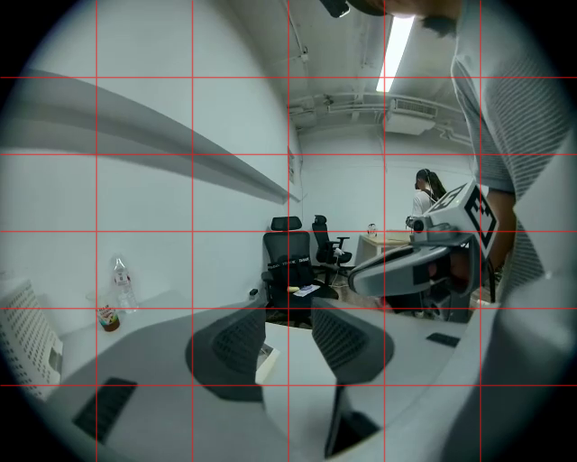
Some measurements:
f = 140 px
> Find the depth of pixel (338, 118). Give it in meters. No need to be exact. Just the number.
2.3
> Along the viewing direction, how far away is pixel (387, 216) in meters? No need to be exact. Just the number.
2.3
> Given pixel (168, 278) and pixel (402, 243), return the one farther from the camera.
pixel (402, 243)
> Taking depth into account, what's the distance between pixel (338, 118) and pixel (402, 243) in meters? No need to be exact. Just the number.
2.8
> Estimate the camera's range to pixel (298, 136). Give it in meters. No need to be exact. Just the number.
2.7
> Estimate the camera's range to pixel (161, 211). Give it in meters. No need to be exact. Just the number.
0.5
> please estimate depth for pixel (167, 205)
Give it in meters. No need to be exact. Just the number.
0.5
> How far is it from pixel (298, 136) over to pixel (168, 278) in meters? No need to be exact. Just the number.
3.3
